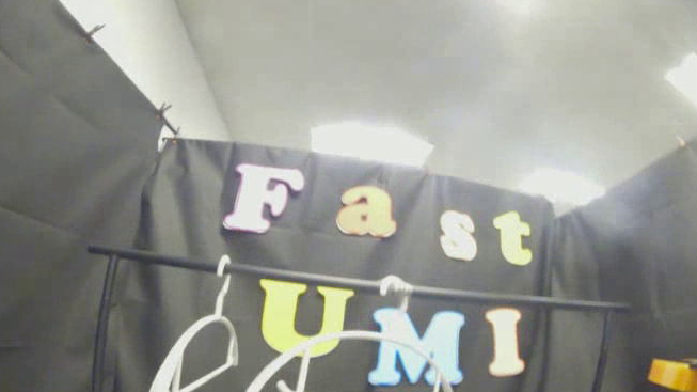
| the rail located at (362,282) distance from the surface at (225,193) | 1.00 m. |
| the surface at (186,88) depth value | 2.25 m. |
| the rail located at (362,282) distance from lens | 0.44 m. |
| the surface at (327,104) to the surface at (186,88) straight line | 1.31 m. |
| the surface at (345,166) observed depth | 1.50 m. |
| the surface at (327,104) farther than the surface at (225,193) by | 1.80 m. |
